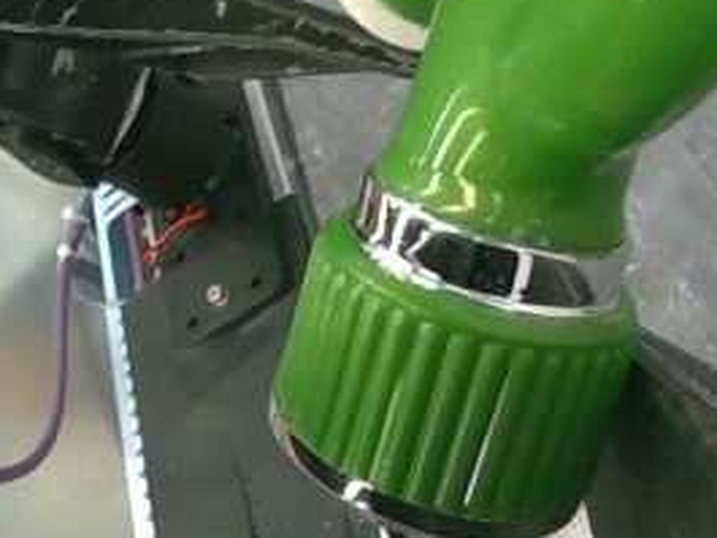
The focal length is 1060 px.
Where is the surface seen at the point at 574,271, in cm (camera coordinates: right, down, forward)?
(2.1, 0.0, 10.9)

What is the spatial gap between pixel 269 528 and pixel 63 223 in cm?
25.1

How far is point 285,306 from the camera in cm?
48.6

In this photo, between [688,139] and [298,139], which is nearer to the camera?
[688,139]

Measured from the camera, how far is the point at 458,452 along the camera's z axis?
10.8 cm

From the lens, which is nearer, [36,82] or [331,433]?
[331,433]

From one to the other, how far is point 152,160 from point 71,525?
0.184 meters

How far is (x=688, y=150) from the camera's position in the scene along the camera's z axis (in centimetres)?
40.0

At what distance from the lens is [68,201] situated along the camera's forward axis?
616mm

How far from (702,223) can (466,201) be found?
0.303 metres

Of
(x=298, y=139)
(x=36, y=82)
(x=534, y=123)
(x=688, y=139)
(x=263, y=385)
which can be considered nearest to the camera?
(x=534, y=123)

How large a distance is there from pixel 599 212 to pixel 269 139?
1.418 feet

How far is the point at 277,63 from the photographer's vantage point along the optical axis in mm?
219

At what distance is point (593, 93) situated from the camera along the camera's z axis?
0.318 feet

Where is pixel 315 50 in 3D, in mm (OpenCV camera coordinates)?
(-8, -39, 187)

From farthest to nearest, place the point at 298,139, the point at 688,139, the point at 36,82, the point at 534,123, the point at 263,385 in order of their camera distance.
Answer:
the point at 298,139 > the point at 263,385 > the point at 36,82 > the point at 688,139 > the point at 534,123

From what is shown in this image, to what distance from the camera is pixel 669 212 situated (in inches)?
15.61

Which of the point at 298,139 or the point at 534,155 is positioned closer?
the point at 534,155

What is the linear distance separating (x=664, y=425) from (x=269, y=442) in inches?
14.21

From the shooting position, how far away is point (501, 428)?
0.353ft

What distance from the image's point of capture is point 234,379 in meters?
0.488

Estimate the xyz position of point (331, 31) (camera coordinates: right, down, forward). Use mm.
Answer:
(-5, -42, 183)

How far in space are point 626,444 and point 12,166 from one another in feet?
1.975
